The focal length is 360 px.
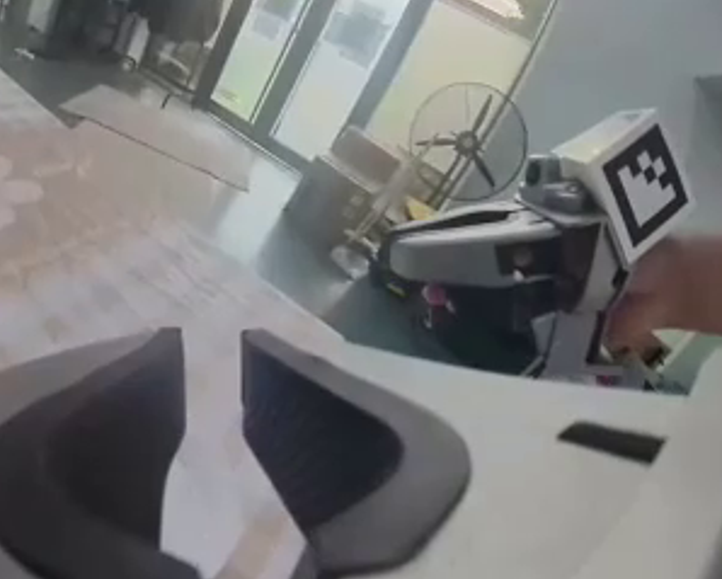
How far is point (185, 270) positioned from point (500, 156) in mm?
2551

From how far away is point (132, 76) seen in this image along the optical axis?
2.843m

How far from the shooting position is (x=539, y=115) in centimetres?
265.6

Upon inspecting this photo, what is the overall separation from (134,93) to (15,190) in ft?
10.604

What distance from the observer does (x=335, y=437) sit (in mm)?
84

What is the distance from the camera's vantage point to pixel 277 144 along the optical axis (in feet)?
10.695

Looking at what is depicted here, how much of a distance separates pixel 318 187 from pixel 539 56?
1974mm

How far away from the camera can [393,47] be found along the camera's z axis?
9.048 feet

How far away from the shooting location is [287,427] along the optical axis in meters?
0.094

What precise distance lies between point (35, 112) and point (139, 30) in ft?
11.854

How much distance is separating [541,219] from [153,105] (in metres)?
3.491

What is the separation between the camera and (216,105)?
316.7 cm

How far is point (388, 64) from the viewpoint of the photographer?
2824 mm

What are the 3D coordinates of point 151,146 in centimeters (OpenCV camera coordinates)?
(-143.6, -95.3, 212.5)

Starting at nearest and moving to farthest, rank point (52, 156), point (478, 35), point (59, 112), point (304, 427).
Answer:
1. point (304, 427)
2. point (52, 156)
3. point (59, 112)
4. point (478, 35)

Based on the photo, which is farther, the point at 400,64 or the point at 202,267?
the point at 400,64

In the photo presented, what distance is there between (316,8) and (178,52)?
63.03 inches

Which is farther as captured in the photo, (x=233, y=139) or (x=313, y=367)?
(x=233, y=139)

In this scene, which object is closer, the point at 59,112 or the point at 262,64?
the point at 59,112

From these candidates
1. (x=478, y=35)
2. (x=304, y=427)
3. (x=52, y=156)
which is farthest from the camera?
(x=478, y=35)

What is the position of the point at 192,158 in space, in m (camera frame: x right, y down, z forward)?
(-1.205, -0.927, 2.368)

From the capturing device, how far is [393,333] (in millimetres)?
2376

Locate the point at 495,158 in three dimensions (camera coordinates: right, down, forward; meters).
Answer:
(0.977, -0.836, 2.569)
